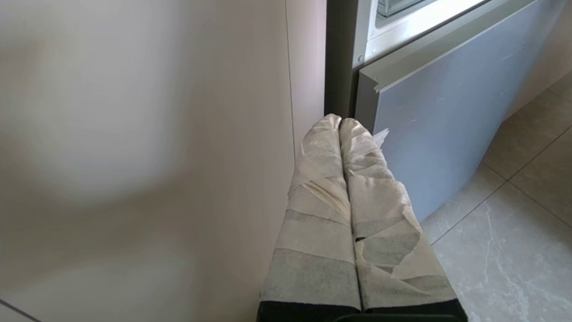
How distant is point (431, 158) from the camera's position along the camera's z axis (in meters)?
0.899

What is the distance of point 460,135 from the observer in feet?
3.058

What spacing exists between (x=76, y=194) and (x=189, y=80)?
18.6 cm

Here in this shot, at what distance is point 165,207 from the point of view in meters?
0.565

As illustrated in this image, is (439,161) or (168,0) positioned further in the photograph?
(439,161)

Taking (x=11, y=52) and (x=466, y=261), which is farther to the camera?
(x=466, y=261)

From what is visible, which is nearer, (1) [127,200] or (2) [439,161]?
(1) [127,200]

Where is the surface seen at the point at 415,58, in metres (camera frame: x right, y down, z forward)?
(0.209, -0.166, 0.601)

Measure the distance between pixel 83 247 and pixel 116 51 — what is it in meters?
0.284

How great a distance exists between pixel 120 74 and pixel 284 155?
335 mm

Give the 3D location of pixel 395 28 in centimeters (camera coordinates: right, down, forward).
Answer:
(17.5, -21.3, 59.5)

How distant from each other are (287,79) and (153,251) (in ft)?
1.121

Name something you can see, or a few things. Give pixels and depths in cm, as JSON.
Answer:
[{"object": "cabinet", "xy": [106, 112], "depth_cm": 40.4}]

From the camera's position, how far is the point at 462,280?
3.845 ft

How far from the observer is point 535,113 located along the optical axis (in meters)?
1.579

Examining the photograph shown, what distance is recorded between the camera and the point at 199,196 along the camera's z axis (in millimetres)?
596

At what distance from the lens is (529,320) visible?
1.100 metres

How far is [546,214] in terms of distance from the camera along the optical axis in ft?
4.259
